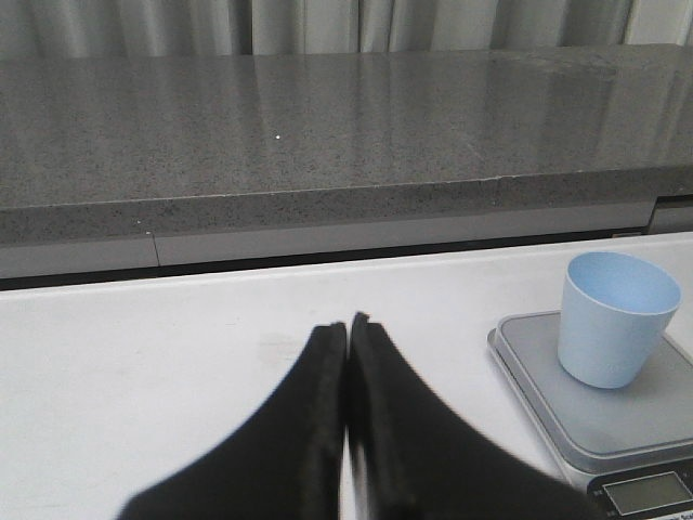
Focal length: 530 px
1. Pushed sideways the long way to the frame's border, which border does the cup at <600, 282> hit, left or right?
Left.
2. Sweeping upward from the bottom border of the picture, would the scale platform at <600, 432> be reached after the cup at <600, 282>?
No.
